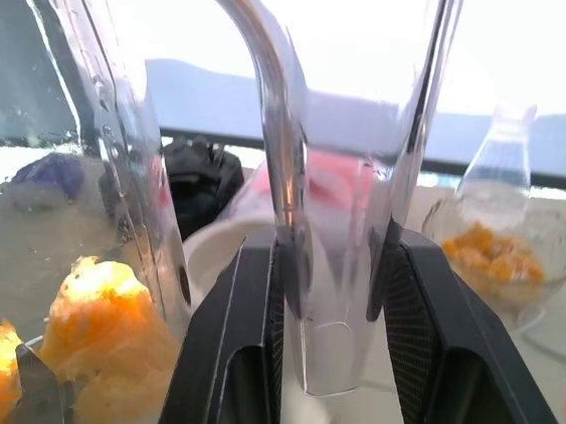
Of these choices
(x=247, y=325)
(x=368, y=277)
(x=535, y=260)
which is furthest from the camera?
(x=535, y=260)

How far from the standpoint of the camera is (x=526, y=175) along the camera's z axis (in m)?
0.496

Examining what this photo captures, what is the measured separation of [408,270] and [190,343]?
0.041m

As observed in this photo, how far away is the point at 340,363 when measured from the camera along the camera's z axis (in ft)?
0.344

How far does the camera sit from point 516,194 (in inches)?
19.01

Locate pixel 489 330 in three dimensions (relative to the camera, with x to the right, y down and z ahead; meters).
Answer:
(0.033, 0.019, 0.062)

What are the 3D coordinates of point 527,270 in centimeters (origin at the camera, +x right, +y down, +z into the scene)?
(24.5, 5.9, 39.2)

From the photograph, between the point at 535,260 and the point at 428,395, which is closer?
the point at 428,395

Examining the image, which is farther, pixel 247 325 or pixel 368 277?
pixel 368 277

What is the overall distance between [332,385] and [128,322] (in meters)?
0.060

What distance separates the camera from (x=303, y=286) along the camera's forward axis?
90mm

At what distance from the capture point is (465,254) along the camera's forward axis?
1.371 ft

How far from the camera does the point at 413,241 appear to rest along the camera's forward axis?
8.2 cm

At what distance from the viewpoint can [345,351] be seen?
10.3 cm

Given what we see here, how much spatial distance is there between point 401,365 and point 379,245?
0.079 ft

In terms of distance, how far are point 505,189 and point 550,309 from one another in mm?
157

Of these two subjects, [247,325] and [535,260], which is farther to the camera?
[535,260]

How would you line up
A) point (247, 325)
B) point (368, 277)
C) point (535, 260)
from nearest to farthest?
point (247, 325) → point (368, 277) → point (535, 260)

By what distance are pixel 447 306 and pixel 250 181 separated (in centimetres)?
49.7

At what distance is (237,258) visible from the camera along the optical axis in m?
0.080

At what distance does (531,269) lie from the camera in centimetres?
39.5

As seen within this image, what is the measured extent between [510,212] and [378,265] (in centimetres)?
45.9

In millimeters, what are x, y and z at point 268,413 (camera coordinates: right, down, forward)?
(-2, 34, 66)
